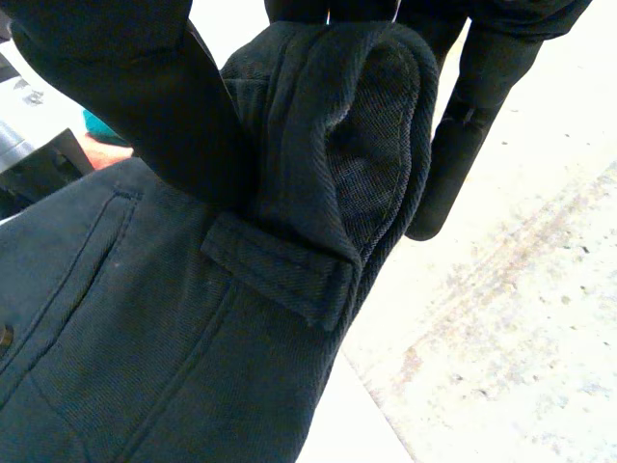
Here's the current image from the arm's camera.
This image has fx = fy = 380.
<question>the depth at the spot at pixel [451, 281]? Report lengths in millimetres.</question>
<answer>about 660 mm</answer>
<question>What distance is the spot at pixel [344, 376] from the camera at? Report lengths in millimetres.</question>
<answer>about 690 mm</answer>
<question>Checking: how far is the spot at pixel [544, 330] from my camera right now? Report lengths in millimetres.</question>
<answer>about 561 mm</answer>
<question>Taking depth into account, what's the distance between the spot at pixel [544, 330] and the spot at pixel [457, 276]? Report lengths in millimetres.</question>
<answer>about 150 mm</answer>
<question>I'd like to know the distance between the spot at pixel [535, 447] and the spot at pixel [525, 353]. Report lengths in millimetres.</question>
<answer>about 127 mm</answer>
<question>I'd like the distance from the camera to the spot at pixel [525, 353]. Report lengths in millimetres.</question>
<answer>about 568 mm</answer>
<question>Is the spot at pixel [339, 434] out past 230 mm from the camera? (yes/no)</question>
<answer>yes</answer>
